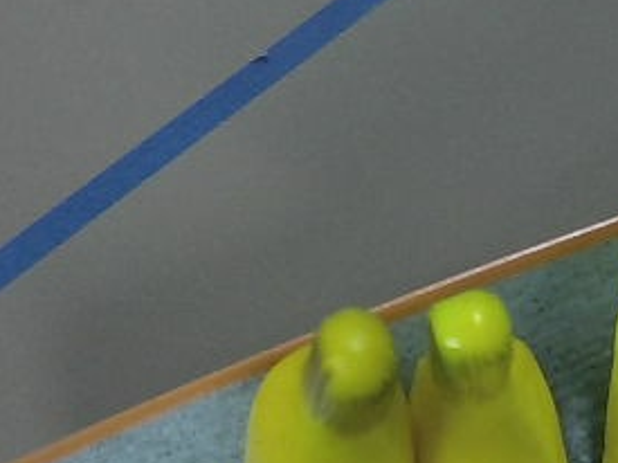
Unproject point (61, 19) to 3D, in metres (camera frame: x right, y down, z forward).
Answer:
(-0.074, -0.064, 0.326)

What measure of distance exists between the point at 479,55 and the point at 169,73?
94mm

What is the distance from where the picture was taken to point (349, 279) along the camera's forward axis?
0.30 meters

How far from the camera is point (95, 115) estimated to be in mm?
318

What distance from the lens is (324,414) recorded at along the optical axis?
0.571 ft

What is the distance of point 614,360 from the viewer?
0.23 m

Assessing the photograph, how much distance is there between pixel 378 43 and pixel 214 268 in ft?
0.28

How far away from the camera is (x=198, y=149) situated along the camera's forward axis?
31.3 cm

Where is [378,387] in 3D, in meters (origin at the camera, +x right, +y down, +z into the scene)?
(0.011, 0.024, 0.163)

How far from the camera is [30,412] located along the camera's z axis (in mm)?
295

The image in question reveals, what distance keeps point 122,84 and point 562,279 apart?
5.95 inches

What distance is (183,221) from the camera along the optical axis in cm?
30.8

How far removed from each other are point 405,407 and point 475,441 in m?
0.01

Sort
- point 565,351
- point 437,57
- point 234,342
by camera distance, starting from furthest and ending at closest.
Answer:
point 437,57
point 234,342
point 565,351

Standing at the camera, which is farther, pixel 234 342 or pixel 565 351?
pixel 234 342

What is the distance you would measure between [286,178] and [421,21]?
0.215 feet

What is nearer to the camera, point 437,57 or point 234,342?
point 234,342

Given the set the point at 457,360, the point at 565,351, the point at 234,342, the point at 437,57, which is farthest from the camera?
the point at 437,57

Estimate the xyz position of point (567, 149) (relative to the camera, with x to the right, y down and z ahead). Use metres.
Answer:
(0.078, -0.025, 0.308)

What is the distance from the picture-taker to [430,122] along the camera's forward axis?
1.026 feet

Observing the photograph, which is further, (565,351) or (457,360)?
(565,351)

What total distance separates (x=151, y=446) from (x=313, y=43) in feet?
0.46

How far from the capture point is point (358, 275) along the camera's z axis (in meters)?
0.30
